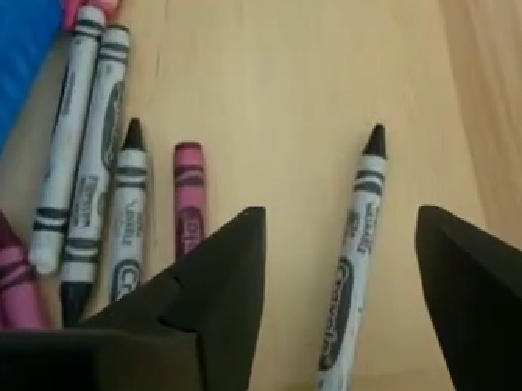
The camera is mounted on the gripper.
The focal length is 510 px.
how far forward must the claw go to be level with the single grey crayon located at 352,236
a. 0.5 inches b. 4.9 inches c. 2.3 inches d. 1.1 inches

d.

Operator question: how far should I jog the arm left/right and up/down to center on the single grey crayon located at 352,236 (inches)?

Right by 0.2 inches; down by 0.8 inches

